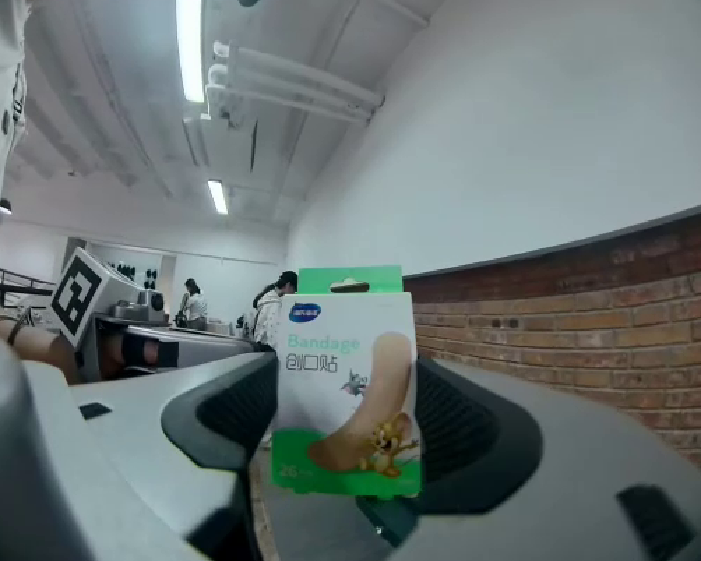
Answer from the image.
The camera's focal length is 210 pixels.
The z-distance from the camera to the spot at pixel (338, 239) is one hundred ninety-six centimetres.
From where the picture was taken, the spot at pixel (393, 137) is about one hundred twenty centimetres away.
The depth of the spot at pixel (268, 247) is four hundred sixty-four centimetres.
As far as I can tell, the spot at pixel (441, 109) is eighty centimetres from the camera.
As the crow flies, the spot at pixel (333, 263) to the spot at pixel (166, 191) is four hundred sixty-three centimetres.
Seen from the camera, the spot at pixel (182, 233) lies at a depth of three hundred eighty-five centimetres.
